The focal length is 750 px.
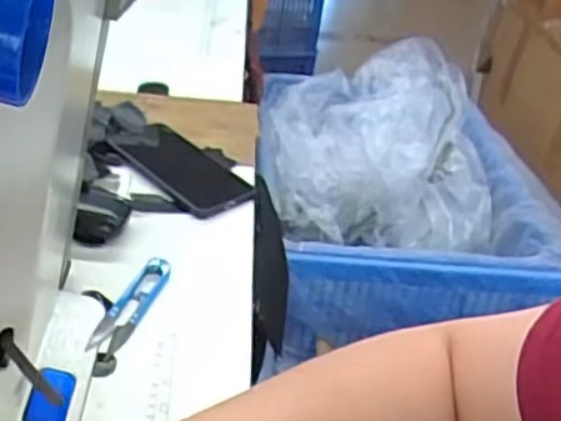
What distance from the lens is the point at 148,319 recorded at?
1.929ft

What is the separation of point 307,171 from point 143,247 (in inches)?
28.13

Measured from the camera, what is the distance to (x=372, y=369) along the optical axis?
377 mm

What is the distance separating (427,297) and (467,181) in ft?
1.224

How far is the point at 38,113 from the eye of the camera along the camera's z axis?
0.358 metres

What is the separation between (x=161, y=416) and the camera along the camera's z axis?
1.690 ft

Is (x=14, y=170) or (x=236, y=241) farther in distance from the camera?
(x=236, y=241)

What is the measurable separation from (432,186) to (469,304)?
32.0 cm

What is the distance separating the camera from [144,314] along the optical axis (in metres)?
0.593

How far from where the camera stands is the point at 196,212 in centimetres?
73.1

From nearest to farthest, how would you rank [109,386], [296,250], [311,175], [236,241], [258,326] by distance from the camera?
1. [109,386]
2. [258,326]
3. [236,241]
4. [296,250]
5. [311,175]

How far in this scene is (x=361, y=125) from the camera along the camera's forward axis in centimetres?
136.7

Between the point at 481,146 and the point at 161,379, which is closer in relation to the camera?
the point at 161,379

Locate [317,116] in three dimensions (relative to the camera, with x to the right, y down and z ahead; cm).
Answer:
(7.2, -18.4, 151.3)

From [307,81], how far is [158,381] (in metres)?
1.187

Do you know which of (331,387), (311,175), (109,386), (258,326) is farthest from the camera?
(311,175)

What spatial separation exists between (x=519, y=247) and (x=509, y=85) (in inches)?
50.07

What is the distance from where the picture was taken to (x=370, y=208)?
1.390m

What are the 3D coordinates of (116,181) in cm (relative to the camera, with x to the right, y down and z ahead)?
(-16.9, -3.0, 77.2)

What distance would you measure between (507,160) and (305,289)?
0.505 meters

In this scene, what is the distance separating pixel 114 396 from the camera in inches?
20.40

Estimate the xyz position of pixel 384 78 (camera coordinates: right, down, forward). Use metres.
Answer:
(0.235, -0.302, 1.770)

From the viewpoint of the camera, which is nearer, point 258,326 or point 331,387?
point 331,387
